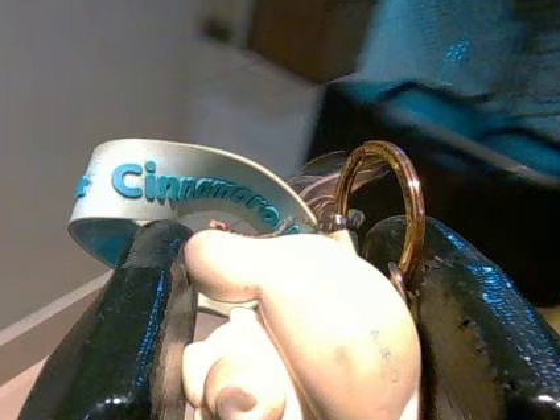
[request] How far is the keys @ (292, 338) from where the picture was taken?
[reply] Around 7.2 centimeters.
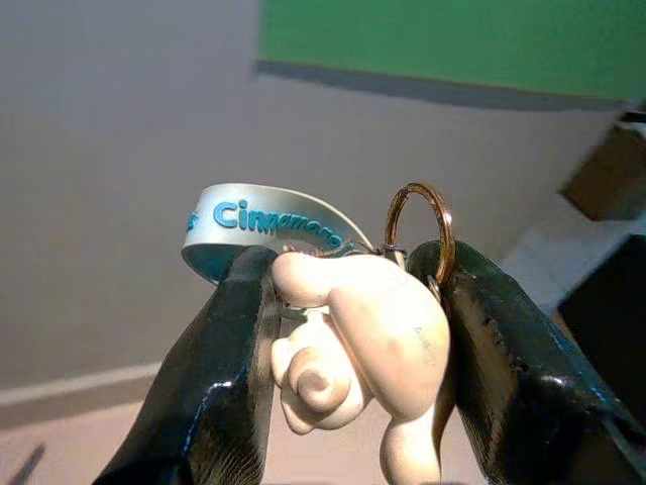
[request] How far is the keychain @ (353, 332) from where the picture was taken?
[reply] Around 7.1 centimeters.
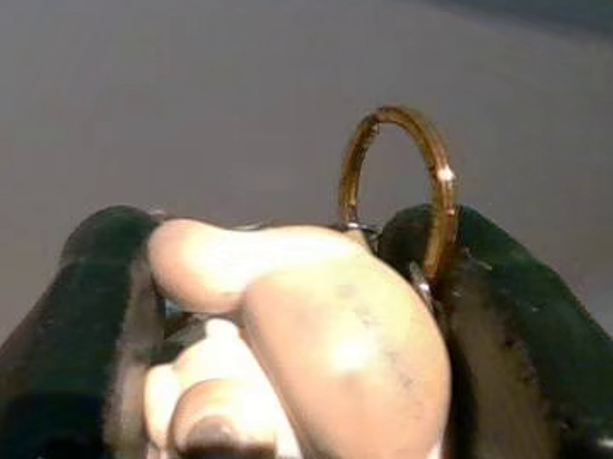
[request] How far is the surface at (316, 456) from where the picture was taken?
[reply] Around 7.2 centimeters.
